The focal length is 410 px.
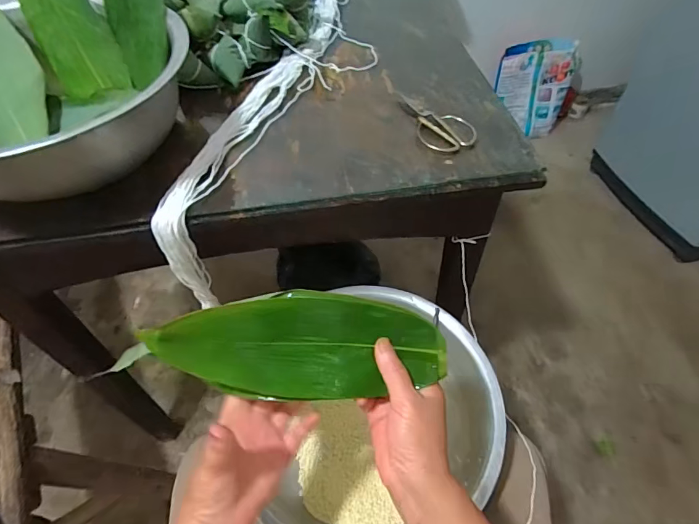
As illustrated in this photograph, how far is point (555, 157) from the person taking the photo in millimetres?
1696

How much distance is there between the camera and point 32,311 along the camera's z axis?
0.624 m

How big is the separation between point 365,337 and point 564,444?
983 mm

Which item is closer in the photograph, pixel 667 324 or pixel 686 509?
pixel 686 509

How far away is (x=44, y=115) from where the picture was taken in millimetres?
514

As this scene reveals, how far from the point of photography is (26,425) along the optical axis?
661mm

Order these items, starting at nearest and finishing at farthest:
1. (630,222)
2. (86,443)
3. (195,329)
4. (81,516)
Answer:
(195,329), (81,516), (86,443), (630,222)

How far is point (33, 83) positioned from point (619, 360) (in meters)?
1.486

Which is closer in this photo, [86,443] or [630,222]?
[86,443]

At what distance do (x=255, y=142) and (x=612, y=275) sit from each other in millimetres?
1395

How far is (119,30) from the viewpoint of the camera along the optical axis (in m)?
0.542

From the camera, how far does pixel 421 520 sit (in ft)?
1.100

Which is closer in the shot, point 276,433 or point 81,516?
point 276,433

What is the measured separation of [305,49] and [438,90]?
0.231 metres

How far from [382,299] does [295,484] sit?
0.953ft

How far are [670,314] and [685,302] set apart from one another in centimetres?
6.8

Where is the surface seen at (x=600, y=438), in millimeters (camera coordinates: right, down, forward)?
(667, 467, 1076)

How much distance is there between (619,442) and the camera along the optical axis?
3.490ft

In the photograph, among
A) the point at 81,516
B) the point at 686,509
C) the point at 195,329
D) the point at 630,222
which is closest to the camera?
the point at 195,329

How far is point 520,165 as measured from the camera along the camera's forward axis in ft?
1.763

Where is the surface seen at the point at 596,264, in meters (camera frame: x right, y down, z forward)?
(0.908, 0.010, 1.487)

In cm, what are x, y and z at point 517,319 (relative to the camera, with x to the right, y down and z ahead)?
(51.0, 17.4, 123.4)

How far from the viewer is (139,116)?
0.496m
